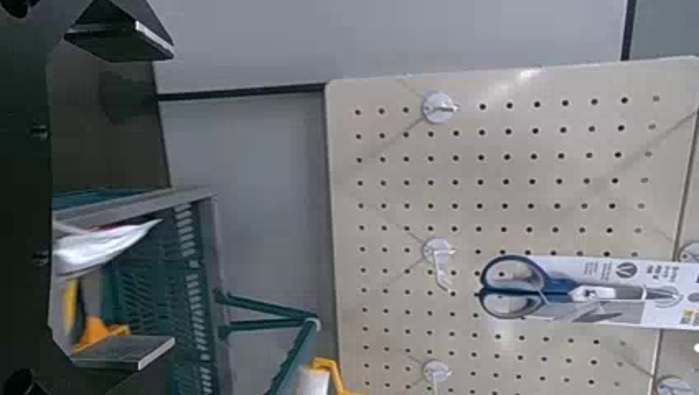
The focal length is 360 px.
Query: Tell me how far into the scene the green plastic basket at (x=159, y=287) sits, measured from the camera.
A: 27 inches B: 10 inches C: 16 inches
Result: C
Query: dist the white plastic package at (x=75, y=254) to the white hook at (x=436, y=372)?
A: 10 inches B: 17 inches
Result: B
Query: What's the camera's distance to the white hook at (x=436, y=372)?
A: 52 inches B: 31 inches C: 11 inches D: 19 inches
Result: D
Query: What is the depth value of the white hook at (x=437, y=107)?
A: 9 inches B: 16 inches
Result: B
